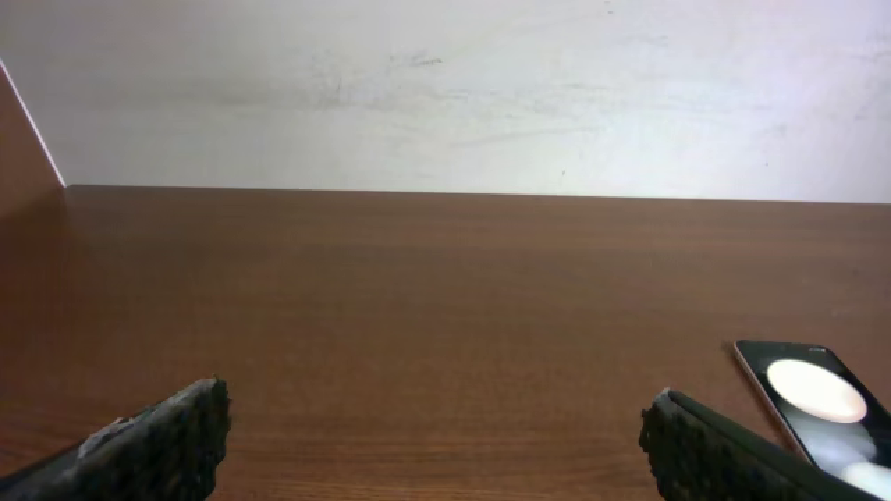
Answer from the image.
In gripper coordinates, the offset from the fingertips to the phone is 252 mm to the right, 154 mm down and 144 mm forward.
